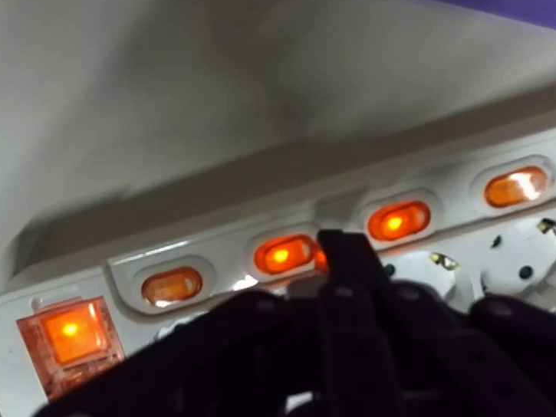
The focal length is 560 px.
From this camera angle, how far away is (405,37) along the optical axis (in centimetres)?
22.5

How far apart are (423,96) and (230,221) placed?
96 millimetres

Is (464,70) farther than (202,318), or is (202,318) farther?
(464,70)

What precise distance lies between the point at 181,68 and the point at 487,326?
5.96 inches

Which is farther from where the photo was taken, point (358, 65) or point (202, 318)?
point (358, 65)

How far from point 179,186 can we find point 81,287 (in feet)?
0.192

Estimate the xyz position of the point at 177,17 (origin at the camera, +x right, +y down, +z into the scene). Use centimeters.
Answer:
(-3.9, -7.4, 21.5)

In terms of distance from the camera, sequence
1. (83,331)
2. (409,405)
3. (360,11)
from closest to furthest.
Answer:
(409,405), (83,331), (360,11)

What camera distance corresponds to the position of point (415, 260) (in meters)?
0.203

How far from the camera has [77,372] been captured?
0.201 meters

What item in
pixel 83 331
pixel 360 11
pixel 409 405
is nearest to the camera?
pixel 409 405

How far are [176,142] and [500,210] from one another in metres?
0.124

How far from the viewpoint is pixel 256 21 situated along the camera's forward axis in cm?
21.9

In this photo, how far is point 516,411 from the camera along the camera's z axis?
8.5 centimetres

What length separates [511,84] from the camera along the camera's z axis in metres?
0.233

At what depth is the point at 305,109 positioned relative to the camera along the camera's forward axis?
0.227m

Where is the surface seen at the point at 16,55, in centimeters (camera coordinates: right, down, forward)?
(-10.2, -5.9, 21.3)

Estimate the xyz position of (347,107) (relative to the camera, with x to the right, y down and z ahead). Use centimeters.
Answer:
(2.8, -4.1, 22.9)

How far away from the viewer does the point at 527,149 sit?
0.654 feet

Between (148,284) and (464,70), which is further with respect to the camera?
(464,70)

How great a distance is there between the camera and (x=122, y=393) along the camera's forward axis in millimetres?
91

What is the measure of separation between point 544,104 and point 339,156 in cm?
8.5

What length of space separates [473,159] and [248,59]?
0.303 ft
